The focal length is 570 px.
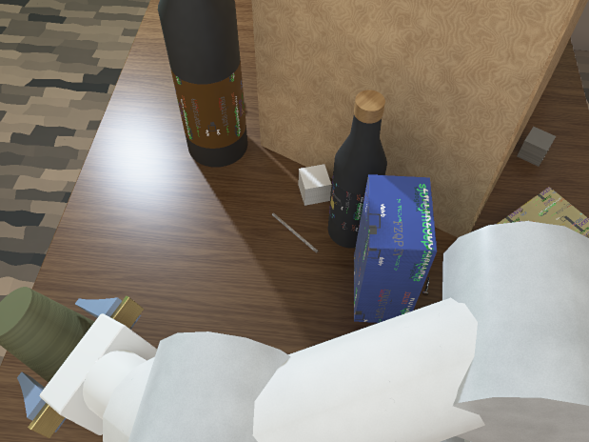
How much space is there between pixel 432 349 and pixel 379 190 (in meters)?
0.262

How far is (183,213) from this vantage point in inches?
30.57

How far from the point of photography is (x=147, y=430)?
344 millimetres

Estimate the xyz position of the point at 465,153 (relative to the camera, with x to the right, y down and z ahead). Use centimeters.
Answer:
(19.2, -7.6, 64.3)

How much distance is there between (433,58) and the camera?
57.4 centimetres

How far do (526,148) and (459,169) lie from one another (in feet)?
0.695

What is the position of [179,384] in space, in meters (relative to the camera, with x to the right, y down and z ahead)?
(-0.071, 0.100, 0.352)

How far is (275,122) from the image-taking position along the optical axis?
0.789m

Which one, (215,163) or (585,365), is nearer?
(585,365)

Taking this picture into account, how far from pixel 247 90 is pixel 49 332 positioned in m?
0.522

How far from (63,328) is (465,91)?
453 mm

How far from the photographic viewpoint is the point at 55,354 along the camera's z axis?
526mm

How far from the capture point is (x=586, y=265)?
36.6 centimetres

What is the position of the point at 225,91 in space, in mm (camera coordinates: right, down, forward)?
(-86, -161, 716)

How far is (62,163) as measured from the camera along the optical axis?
5.494 ft

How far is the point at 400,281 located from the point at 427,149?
169 mm

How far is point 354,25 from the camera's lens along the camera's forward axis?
1.959 feet

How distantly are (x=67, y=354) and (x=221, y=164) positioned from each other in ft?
1.209

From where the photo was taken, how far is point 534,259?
0.360 m
